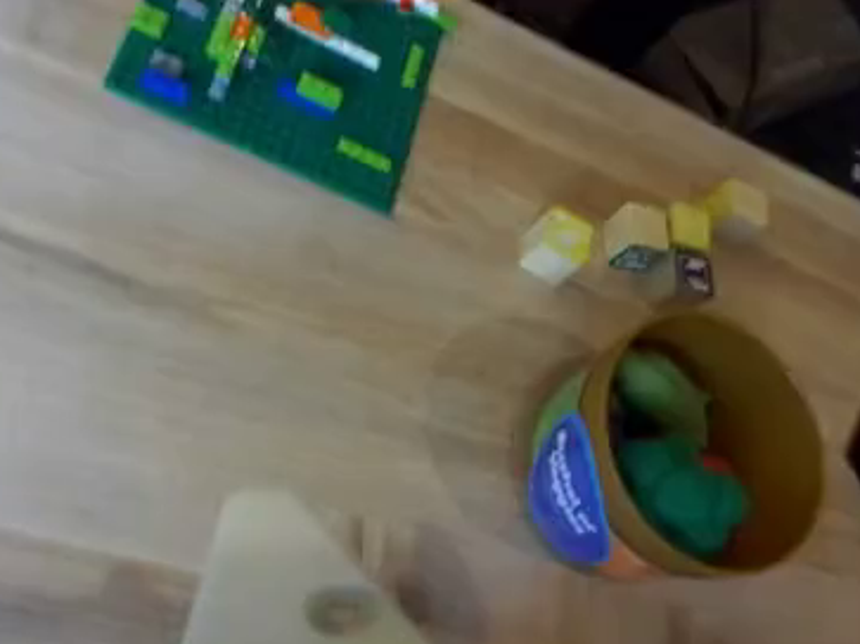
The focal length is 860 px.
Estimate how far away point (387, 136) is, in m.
0.527
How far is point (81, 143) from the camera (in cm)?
44.0
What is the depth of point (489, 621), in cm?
45.6
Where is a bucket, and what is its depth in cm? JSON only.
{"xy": [602, 538], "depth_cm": 41.9}
